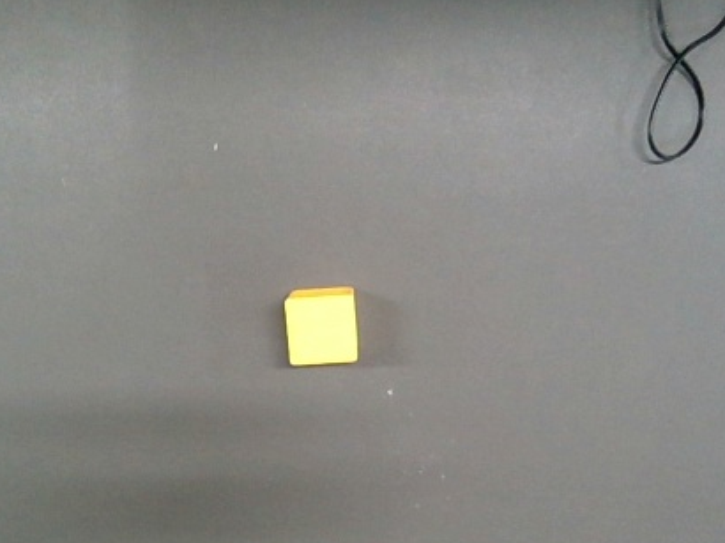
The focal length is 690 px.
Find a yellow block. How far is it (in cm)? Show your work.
Pixel: (320, 319)
Endpoints: (319, 288), (323, 364)
Size in the image = √((323 - 319)² + (364 - 288)²) = 76 px
Actual size ≈ 5.6 cm
Distance from the camera = focal length · actual size / size in the image = 690 · 5.6 / 76 = 50.8 cm
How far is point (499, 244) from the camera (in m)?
0.532
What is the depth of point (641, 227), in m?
0.528
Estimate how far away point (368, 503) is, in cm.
58.2
